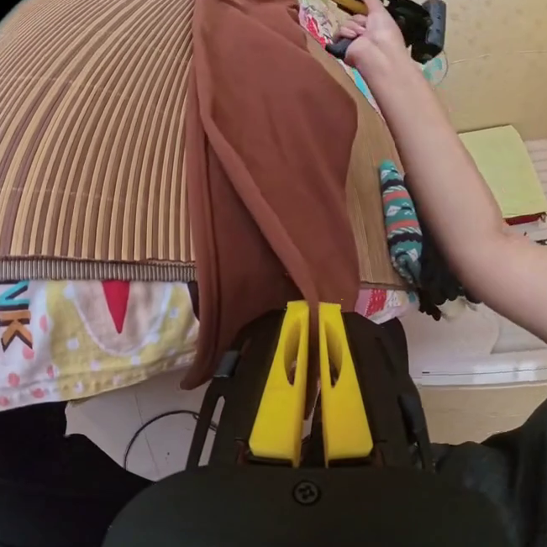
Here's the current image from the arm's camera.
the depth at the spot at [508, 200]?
1.286 metres.
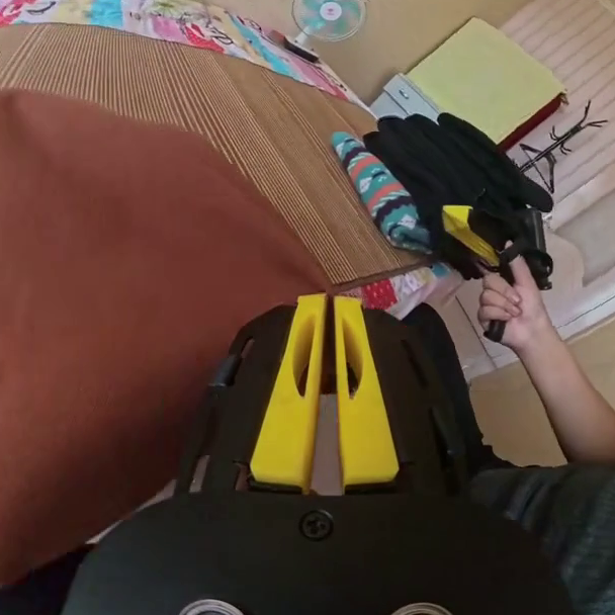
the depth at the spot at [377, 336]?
0.099 metres.
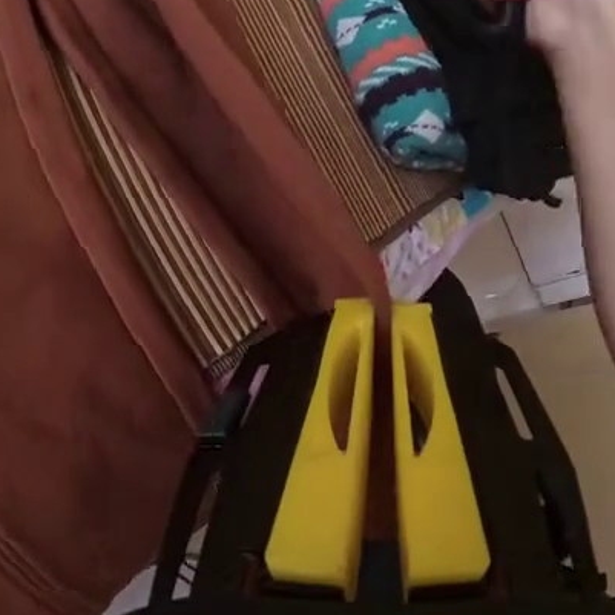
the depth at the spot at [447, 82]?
0.371 metres.
